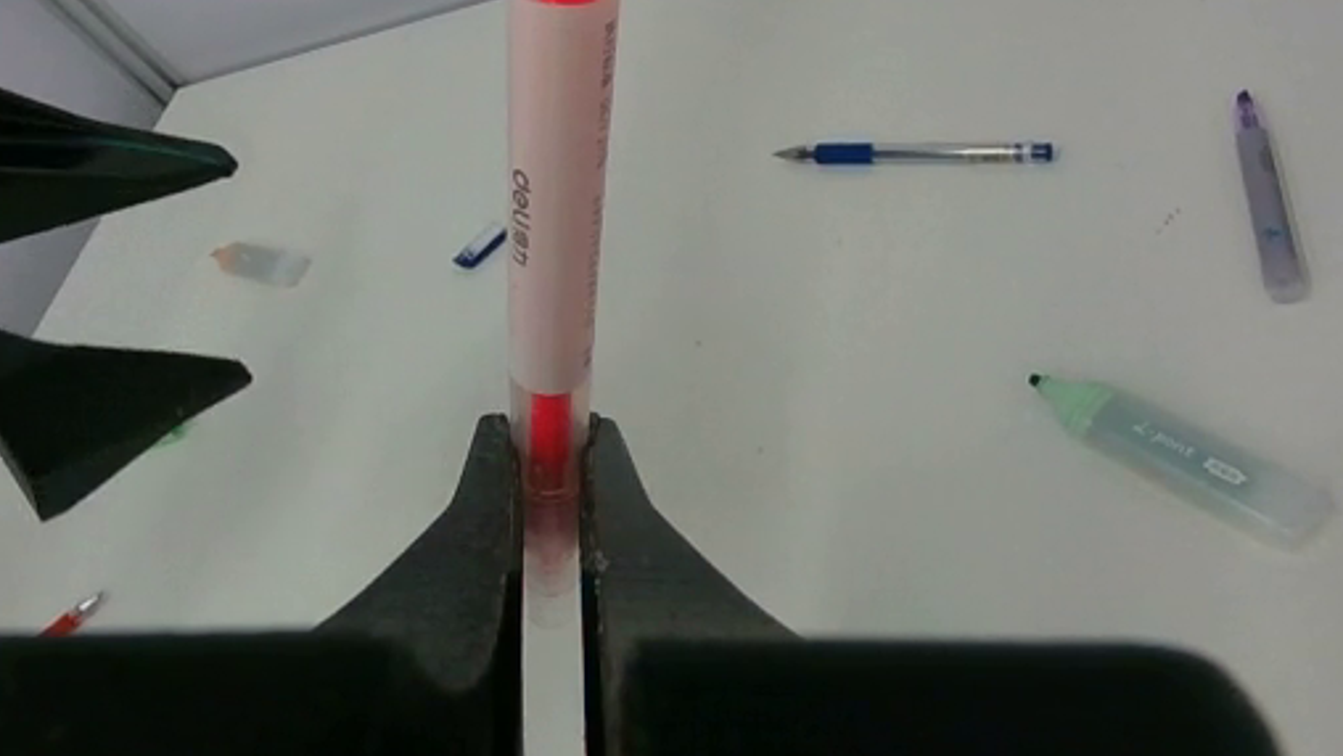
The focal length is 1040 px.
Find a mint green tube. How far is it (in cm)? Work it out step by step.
Location: (1193, 463)
Opposite edges: (1162, 484), (1191, 425)
Size in the image = sqrt((1191 - 1162)^2 + (484 - 425)^2) = 66 px
True size: about 2.3 cm
Distance = focal length * true size / size in the image = 1040 * 2.3 / 66 = 36.2 cm
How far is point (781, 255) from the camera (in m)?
0.511
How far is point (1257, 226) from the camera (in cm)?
39.9
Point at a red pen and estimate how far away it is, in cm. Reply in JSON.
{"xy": [88, 604], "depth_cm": 61.1}
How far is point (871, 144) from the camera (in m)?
0.516
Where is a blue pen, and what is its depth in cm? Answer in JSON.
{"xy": [847, 151], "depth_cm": 52.0}
